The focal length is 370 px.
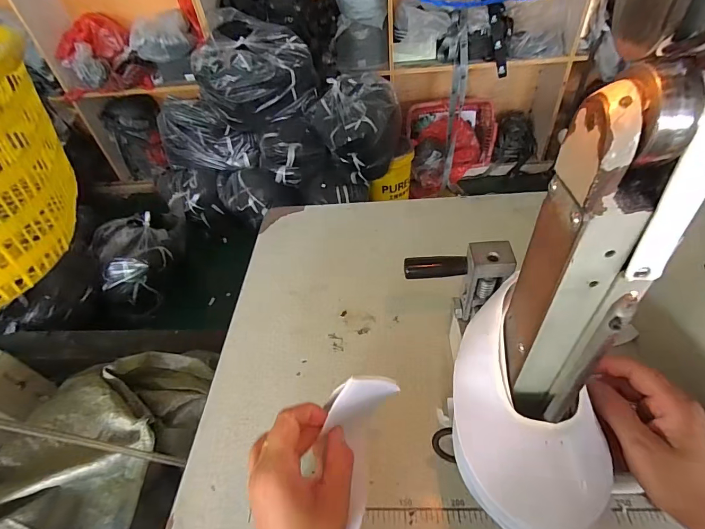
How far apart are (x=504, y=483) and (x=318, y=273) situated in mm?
377

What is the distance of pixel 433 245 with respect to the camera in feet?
1.913

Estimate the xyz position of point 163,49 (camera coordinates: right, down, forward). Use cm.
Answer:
(-89.7, -102.2, 175.0)

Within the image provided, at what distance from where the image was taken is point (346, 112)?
157.6 cm

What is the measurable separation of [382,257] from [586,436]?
1.203ft

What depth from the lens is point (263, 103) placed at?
5.148 feet

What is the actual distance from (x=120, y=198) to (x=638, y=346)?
268.4 centimetres

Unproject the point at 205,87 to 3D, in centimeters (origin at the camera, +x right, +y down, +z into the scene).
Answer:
(-61.9, -74.8, 155.4)

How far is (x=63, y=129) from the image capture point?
86.81 inches

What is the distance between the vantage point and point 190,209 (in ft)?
5.766

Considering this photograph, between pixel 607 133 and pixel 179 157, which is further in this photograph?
pixel 179 157

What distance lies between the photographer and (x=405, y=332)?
0.489m

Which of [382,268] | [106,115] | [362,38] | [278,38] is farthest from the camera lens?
[106,115]

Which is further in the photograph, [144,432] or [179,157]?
[179,157]

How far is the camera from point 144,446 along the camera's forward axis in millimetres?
567

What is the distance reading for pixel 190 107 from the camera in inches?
64.71

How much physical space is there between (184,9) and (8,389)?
1.837 metres

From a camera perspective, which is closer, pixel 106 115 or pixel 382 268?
pixel 382 268

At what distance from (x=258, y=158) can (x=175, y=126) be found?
0.392 m

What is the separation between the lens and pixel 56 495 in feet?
1.850

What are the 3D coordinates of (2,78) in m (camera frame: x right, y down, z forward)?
(-0.516, -0.275, 0.547)

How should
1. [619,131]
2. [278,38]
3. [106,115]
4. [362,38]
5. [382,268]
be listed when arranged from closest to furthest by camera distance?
[619,131] → [382,268] → [278,38] → [362,38] → [106,115]

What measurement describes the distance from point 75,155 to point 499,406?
2.834 m
